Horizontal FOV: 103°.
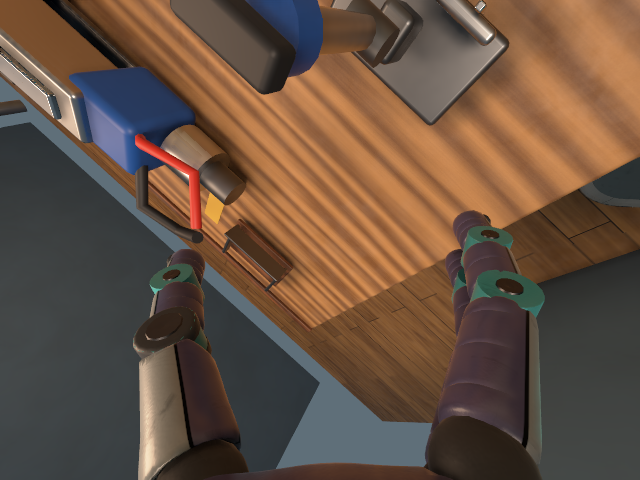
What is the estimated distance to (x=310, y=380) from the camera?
307.2cm

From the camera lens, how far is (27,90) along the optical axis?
534 mm

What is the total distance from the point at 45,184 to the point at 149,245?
47.25 inches

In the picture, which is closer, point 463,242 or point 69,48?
point 463,242

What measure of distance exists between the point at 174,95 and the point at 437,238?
68.4 cm

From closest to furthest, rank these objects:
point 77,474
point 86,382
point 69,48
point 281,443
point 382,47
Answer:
point 382,47
point 69,48
point 77,474
point 86,382
point 281,443

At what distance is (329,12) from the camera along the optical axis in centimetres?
16.3

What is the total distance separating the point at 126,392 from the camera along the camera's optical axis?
2.25 meters

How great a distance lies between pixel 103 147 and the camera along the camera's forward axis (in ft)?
1.93

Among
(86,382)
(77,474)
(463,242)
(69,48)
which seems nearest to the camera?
(463,242)

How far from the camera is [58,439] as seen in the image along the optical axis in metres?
1.95

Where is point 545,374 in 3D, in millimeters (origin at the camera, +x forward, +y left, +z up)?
(882, -777, -463)

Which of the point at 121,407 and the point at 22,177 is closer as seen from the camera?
the point at 121,407

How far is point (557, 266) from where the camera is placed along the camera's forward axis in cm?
110.5

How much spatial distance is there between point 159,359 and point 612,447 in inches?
42.62

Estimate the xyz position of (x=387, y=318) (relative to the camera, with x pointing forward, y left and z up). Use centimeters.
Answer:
(184.0, -48.5, -56.4)

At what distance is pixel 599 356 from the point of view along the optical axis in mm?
799

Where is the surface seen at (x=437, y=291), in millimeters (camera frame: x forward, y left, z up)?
(1490, -684, -300)

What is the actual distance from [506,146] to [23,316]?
3424 millimetres

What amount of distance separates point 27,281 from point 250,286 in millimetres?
1950

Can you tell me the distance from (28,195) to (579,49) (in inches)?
158.99

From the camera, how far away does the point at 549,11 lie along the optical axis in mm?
290
